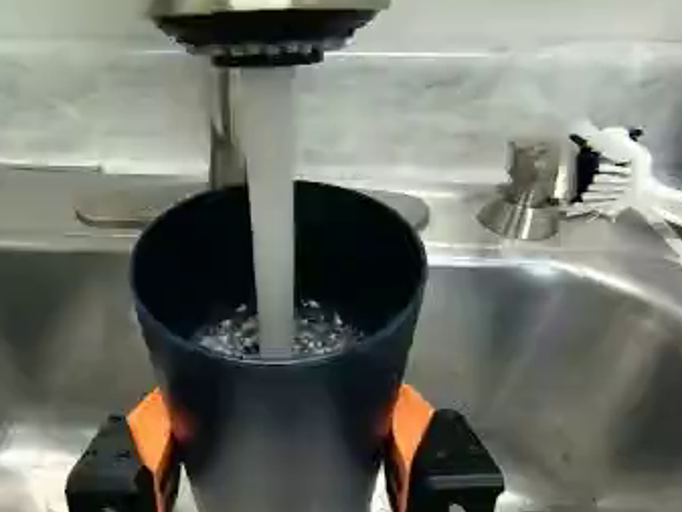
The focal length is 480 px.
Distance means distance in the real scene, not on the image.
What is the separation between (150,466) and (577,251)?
12.12 inches

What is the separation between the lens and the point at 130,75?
1.259 ft

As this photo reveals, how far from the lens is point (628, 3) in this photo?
0.398 meters

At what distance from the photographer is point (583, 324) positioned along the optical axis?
1.102 feet

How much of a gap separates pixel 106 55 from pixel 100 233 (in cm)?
14.9

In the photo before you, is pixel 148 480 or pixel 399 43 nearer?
pixel 148 480

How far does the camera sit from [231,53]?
101mm

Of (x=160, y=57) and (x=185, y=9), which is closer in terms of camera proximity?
(x=185, y=9)

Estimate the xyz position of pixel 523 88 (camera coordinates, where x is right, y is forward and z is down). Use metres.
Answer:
(0.134, 0.401, -0.125)

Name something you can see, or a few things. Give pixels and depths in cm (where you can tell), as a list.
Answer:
- metal knob (527,189): 34.3 cm
- cup (280,411)

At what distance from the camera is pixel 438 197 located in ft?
1.291

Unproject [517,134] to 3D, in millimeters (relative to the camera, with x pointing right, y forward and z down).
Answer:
(137, 417, -94)

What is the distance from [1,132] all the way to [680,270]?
526 millimetres

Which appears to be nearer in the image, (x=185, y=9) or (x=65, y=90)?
(x=185, y=9)

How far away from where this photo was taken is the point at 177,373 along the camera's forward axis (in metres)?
0.096

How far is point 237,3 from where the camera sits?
90 millimetres

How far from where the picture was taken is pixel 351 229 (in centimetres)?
14.1
